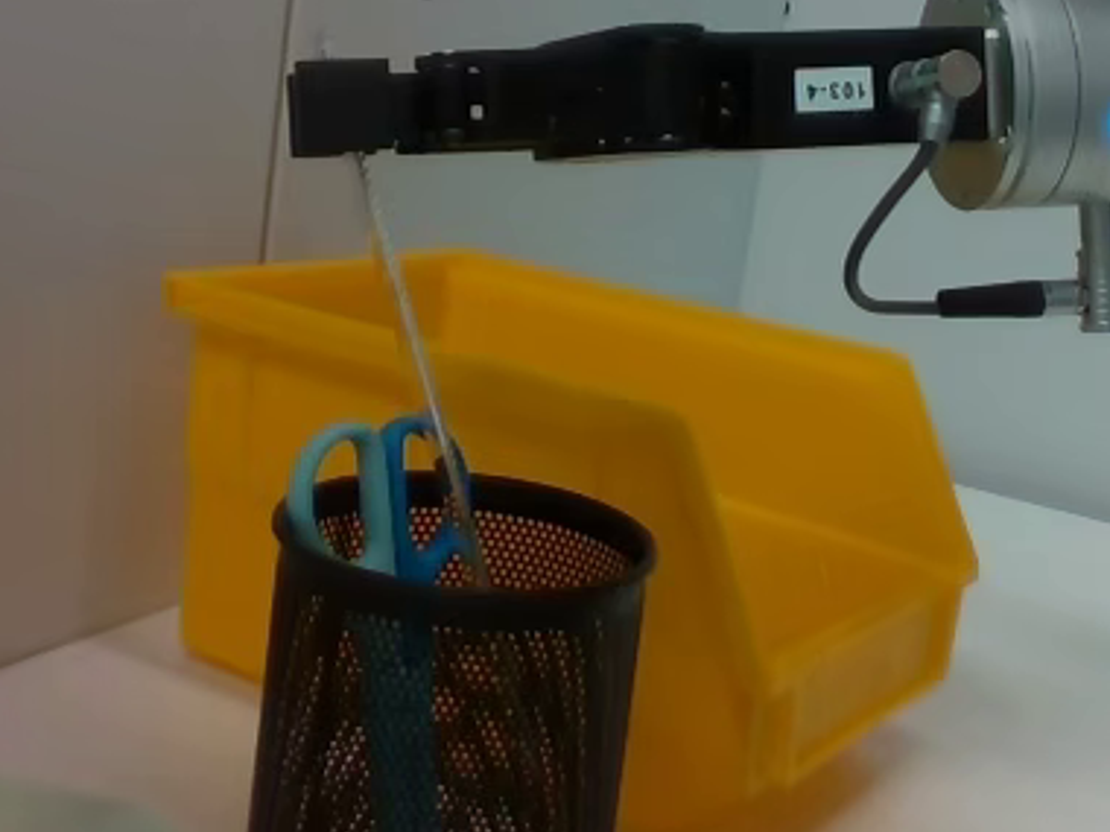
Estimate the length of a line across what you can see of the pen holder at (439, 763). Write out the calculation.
Actual size ≈ 7.5 cm
Opposite edges: (264, 705), (622, 737)
Size in the image = √((622 − 264)² + (737 − 705)²) = 359 px
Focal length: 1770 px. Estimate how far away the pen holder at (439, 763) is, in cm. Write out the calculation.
Depth = focal length × actual size / size in the image = 1770 × 7.5 / 359 = 37.0 cm
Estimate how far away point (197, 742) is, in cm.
50.1
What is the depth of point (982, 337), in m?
0.905
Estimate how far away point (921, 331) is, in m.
0.919
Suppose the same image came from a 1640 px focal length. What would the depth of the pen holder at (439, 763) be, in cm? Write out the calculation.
Depth = focal length × actual size / size in the image = 1640 × 7.5 / 359 = 34.3 cm
